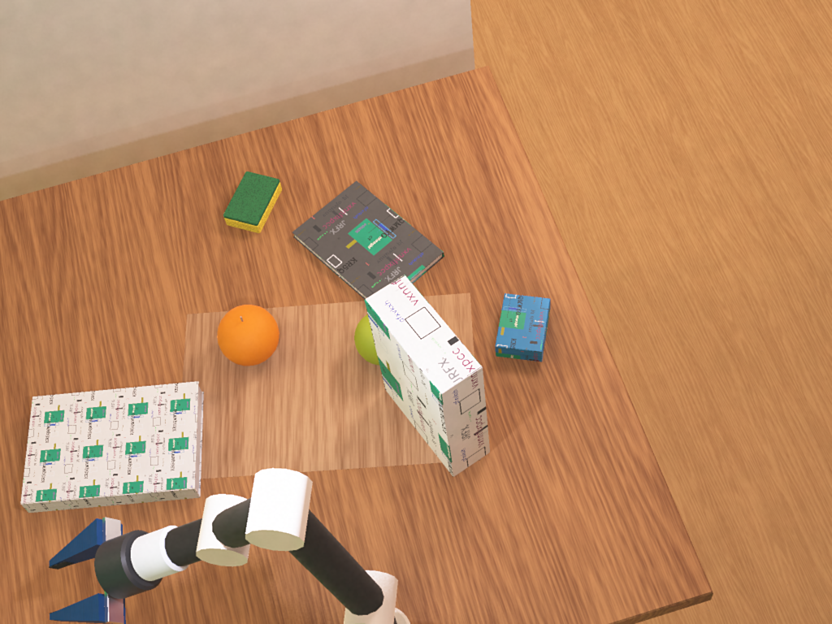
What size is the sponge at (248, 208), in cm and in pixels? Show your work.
Real size ≈ 9.0 cm
Edges: (239, 228), (265, 175)
Size in pixels = √((265 − 239)² + (228 − 175)²) = 59 px
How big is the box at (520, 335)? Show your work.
Real size ≈ 9.0 cm
Edges: (517, 358), (527, 296)
Size in pixels = √((527 − 517)² + (358 − 296)²) = 63 px
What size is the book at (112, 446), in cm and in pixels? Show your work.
Real size ≈ 23.4 cm
Edges: (26, 454), (201, 439)
Size in pixels = √((201 − 26)² + (454 − 439)²) = 176 px
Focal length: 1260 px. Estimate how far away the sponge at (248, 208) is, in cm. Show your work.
Distance = focal length × real size / size in pixels = 1260 × 9.0 / 59 = 192.2 cm
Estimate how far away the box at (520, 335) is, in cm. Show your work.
Distance = focal length × real size / size in pixels = 1260 × 9.0 / 63 = 180.0 cm
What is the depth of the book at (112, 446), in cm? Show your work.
Distance = focal length × real size / size in pixels = 1260 × 23.4 / 176 = 167.5 cm
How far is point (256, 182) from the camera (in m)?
1.871
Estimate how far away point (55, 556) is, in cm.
146.7
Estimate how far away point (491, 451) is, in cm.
164.2
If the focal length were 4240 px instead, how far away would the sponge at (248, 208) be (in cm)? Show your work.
Distance = focal length × real size / size in pixels = 4240 × 9.0 / 59 = 646.8 cm
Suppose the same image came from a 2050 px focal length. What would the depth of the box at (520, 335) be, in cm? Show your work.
Distance = focal length × real size / size in pixels = 2050 × 9.0 / 63 = 292.9 cm
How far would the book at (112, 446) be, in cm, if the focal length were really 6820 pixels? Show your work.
Distance = focal length × real size / size in pixels = 6820 × 23.4 / 176 = 906.8 cm
